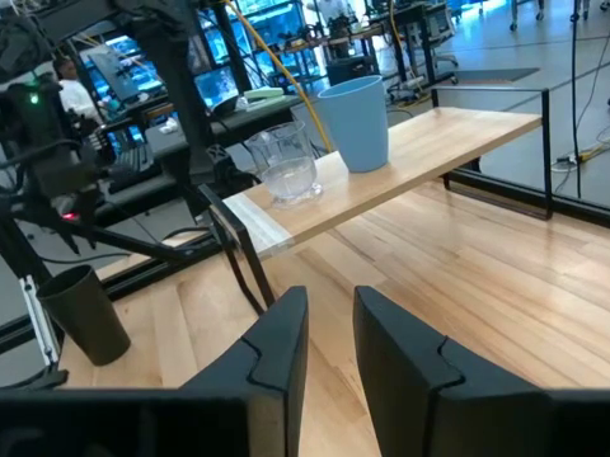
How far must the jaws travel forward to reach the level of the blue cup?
0.401 m

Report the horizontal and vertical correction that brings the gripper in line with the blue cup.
right by 0.052 m and up by 0.029 m

